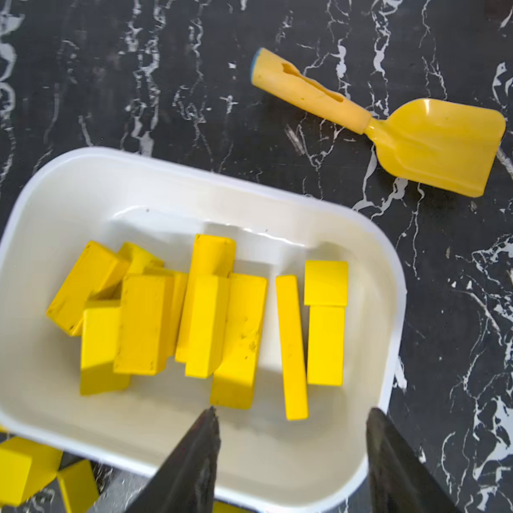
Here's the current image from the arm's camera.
- Ranked by vertical place in the image, with rank 1 nearest the top edge, which of the yellow bar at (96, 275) or the yellow block at (233, 383) has the lower-numbered rank?
= the yellow bar
- Scanning the image right to left, which of the yellow bar or the yellow block at (233, 383) would the arm reach last?
= the yellow bar
- Is the left half of the image free of the yellow bar?
= no
